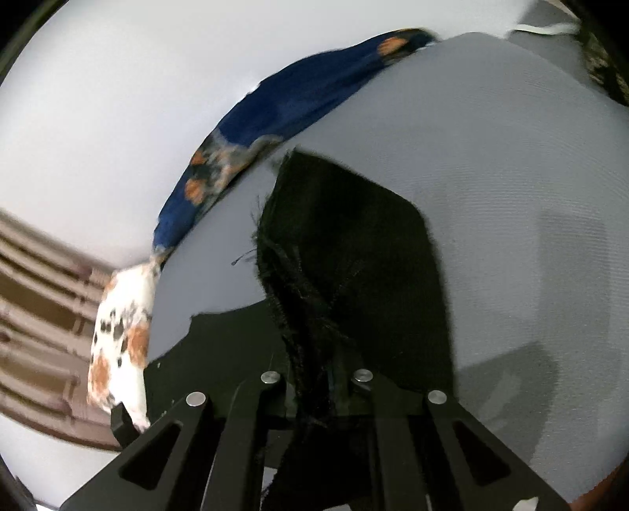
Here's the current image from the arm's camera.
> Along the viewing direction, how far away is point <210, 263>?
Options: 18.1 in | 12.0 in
18.1 in
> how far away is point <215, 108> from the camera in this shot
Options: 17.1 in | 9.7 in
17.1 in
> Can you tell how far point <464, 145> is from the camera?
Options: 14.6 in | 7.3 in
7.3 in
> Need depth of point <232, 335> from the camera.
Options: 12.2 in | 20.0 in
12.2 in
